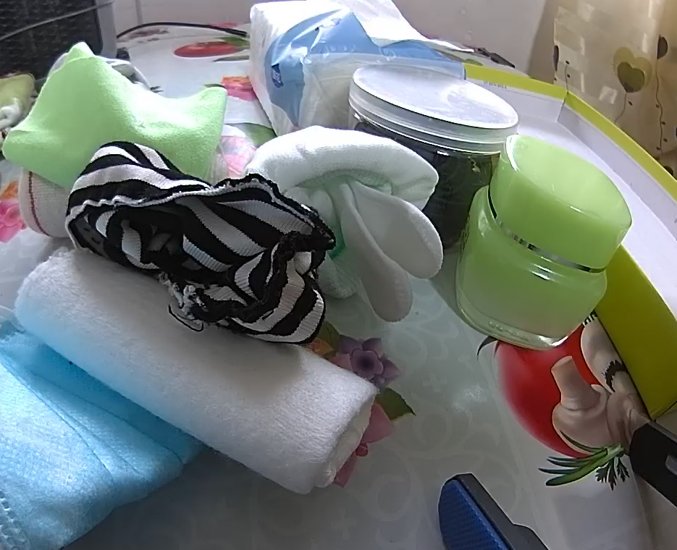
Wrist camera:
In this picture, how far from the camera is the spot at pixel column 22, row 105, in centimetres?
Depth: 21.1 cm.

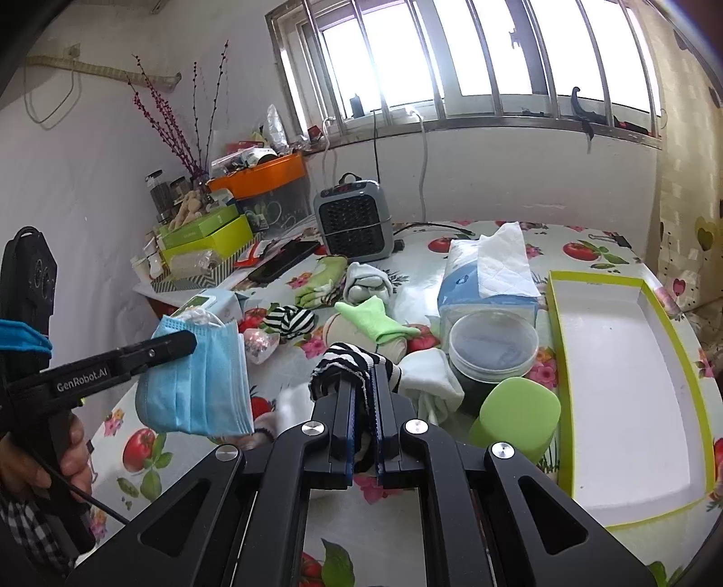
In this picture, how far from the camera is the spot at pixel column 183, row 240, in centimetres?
Depth: 61.0 cm.

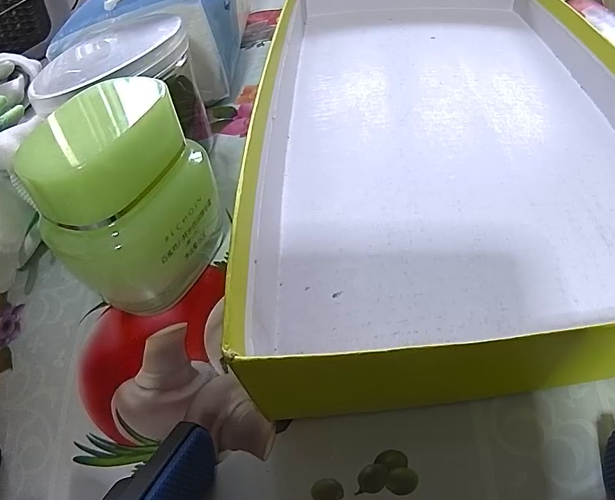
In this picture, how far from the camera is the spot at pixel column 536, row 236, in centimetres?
Depth: 14.1 cm.

